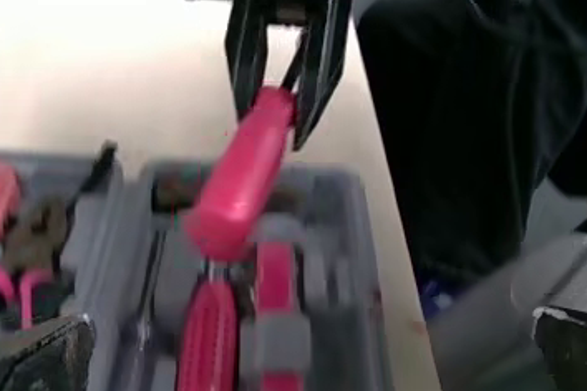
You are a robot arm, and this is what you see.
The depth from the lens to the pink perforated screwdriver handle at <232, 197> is 20 centimeters.
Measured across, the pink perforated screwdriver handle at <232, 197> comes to 2 centimeters.
